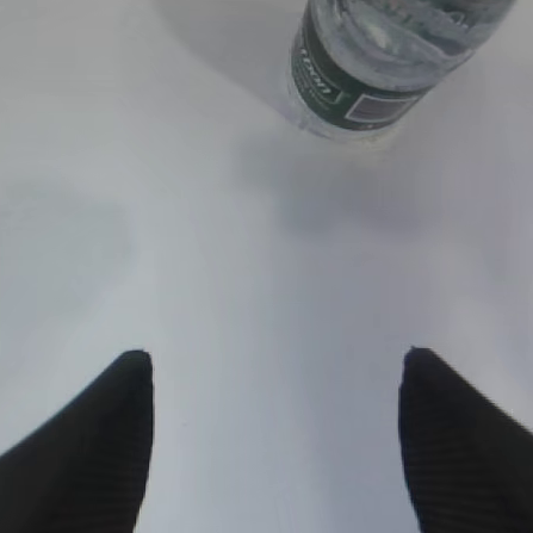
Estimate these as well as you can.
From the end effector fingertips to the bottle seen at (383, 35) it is 10.6 cm.
